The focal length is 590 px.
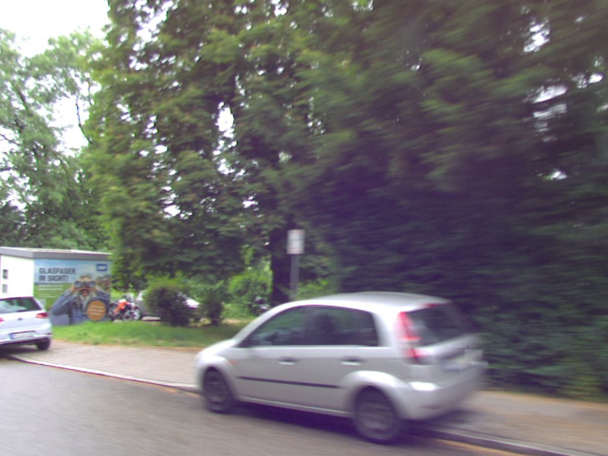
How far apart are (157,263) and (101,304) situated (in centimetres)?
797

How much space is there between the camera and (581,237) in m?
7.23

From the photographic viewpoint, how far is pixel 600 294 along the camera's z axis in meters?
7.12

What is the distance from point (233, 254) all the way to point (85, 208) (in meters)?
31.7

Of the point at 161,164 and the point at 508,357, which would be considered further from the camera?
the point at 161,164

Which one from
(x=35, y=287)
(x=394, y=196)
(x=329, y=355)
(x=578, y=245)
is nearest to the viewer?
(x=329, y=355)

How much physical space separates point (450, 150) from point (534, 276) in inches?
76.8

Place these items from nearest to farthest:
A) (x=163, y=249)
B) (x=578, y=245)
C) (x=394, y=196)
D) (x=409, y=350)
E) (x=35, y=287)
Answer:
(x=409, y=350), (x=578, y=245), (x=394, y=196), (x=163, y=249), (x=35, y=287)

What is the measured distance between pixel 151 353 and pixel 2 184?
94.9ft

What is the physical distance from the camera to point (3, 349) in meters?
13.6

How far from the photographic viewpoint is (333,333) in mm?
6483

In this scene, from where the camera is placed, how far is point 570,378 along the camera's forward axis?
23.6ft

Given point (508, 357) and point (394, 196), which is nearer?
point (508, 357)

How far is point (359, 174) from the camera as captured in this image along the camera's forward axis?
363 inches

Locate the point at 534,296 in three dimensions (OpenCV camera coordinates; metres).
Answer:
(3.07, 0.88, 7.67)

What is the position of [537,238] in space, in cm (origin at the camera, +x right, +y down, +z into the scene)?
(305, 14, 758)

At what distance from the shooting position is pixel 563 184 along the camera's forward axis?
24.1 feet

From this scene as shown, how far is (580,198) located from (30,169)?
4276cm

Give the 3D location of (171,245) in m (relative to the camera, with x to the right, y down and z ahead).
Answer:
(-3.60, 0.48, 16.17)

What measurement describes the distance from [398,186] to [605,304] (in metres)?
3.30

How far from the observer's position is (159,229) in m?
16.0

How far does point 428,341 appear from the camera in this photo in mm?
5728

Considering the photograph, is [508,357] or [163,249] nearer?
[508,357]
